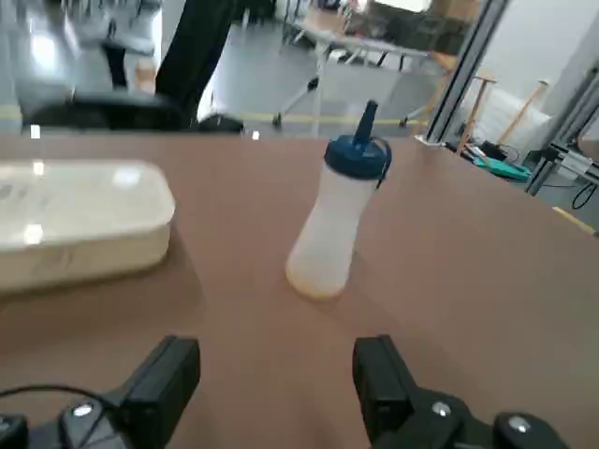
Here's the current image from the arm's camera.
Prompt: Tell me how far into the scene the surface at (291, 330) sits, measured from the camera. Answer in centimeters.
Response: approximately 33.8 cm

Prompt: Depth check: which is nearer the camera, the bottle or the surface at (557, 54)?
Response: the bottle

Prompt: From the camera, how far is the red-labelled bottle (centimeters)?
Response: red-labelled bottle not found

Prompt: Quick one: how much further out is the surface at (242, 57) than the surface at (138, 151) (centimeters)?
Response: approximately 372.6 cm

